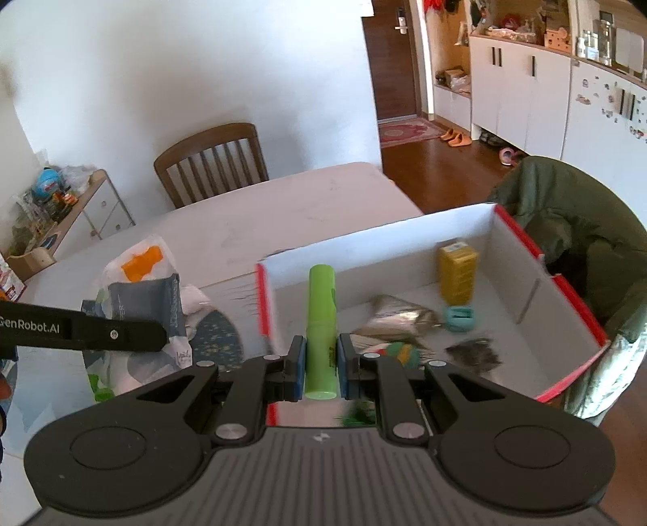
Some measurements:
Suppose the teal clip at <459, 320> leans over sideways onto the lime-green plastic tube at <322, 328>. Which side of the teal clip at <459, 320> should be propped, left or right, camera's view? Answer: left
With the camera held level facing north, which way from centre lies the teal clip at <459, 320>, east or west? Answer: east
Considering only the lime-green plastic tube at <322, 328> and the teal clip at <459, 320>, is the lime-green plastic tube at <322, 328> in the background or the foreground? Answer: the foreground
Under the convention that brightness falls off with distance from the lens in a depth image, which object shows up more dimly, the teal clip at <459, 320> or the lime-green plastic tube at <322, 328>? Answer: the teal clip
